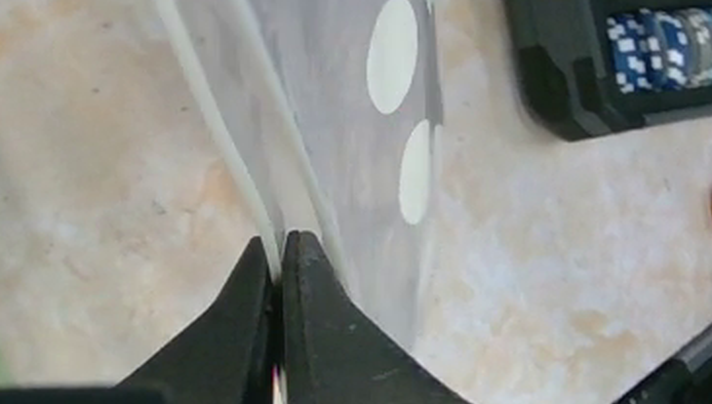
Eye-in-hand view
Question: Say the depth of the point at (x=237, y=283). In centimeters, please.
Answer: 11.8 cm

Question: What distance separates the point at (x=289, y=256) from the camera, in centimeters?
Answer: 13.2 cm

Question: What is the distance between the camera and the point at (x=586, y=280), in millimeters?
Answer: 450 mm

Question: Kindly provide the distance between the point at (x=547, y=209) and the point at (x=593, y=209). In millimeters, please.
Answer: 36 mm

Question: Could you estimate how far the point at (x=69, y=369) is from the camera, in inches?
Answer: 11.4 in

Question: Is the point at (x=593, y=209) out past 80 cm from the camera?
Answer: no

